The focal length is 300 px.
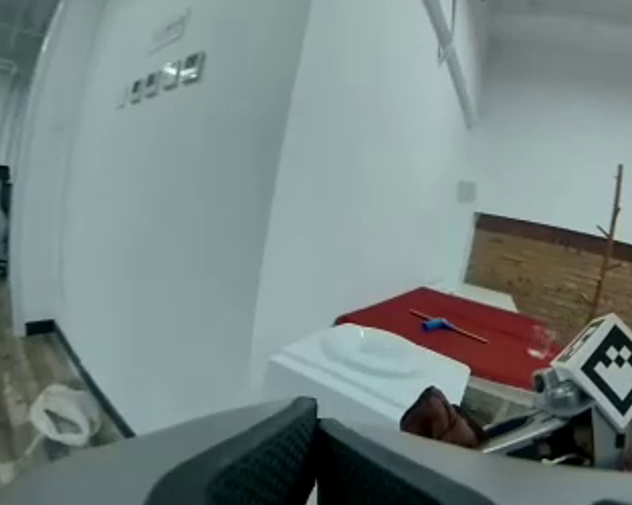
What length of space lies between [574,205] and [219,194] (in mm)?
2814

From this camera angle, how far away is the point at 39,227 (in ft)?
5.198

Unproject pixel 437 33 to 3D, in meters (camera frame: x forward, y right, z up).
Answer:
(1.325, 0.613, 1.125)

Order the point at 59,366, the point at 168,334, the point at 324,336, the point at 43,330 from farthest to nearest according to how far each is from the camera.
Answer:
the point at 43,330 > the point at 59,366 > the point at 168,334 > the point at 324,336

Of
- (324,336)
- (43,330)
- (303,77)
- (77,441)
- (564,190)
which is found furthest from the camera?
(564,190)

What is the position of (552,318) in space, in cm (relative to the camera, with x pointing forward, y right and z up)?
(230.7, 212.3, -56.7)

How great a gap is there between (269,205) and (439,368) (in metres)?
0.459

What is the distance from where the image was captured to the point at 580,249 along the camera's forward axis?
2.193 metres

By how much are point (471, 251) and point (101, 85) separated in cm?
305.3

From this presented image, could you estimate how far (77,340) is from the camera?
1.417 m

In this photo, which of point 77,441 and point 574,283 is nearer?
point 77,441

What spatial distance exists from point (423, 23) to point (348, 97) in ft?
2.658

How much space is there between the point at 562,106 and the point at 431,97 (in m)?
1.825

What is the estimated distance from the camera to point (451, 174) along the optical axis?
84.31 inches

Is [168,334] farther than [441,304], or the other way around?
[441,304]

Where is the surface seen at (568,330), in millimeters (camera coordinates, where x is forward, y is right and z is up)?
(2220, 2255, -668)

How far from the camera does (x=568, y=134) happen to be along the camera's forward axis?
2126mm

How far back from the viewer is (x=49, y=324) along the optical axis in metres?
1.708

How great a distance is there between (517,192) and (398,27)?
2053mm

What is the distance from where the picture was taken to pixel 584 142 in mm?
2055

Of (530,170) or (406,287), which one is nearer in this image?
(406,287)

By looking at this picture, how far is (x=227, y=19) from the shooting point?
74.3 cm

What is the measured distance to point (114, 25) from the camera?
129.4 centimetres
